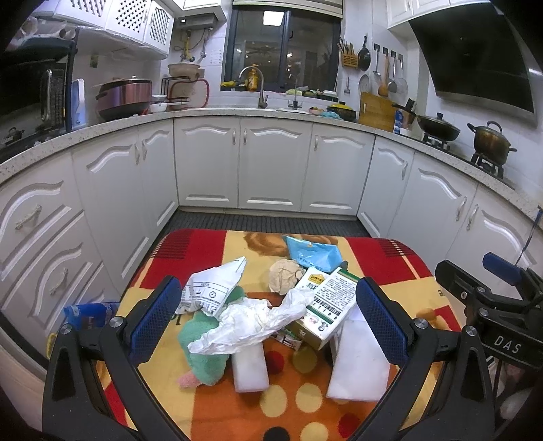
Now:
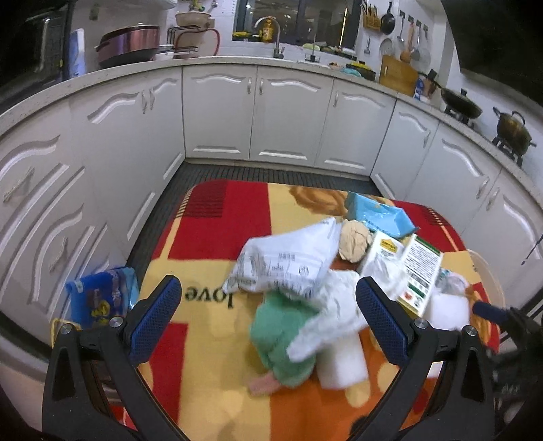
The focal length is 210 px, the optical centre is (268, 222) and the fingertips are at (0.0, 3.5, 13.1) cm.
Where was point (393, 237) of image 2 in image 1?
[324, 271]
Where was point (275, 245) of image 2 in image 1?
[201, 277]
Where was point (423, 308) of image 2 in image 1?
[328, 333]
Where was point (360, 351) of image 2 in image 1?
[263, 363]
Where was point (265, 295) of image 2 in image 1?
[194, 314]
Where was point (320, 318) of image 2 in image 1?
[219, 329]
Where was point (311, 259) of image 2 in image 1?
[219, 286]
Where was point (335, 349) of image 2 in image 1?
[237, 357]
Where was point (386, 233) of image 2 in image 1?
[318, 269]
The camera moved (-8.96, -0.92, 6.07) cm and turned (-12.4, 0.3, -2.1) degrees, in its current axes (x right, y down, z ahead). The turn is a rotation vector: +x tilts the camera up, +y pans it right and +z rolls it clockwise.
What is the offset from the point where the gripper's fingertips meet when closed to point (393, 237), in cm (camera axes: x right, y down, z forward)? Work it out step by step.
Match in image 1: (324, 271)
Lens distortion: too large to triangulate
Depth by eye ≈ 25.3 cm
Right of the camera ≈ 17.3 cm
Down from the camera ≈ 2.1 cm
From the fingertips = (right, down, depth) - fingertips = (17.3, 2.1, 25.3) - (0.0, 3.5, 13.1) = (17.3, -1.4, 12.2) cm
Between the fingers? no
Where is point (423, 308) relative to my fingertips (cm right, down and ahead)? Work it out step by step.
Match in image 1: (328, 333)
Lens distortion: too large to triangulate
Depth by eye ≈ 14.5 cm
Right of the camera ≈ 14.5 cm
Down from the camera ≈ 8.1 cm
From the fingertips = (right, down, depth) - fingertips = (14.5, 8.1, 14.5) - (0.0, 3.5, 13.1) = (14.5, 4.6, 1.4) cm
Between the fingers? no
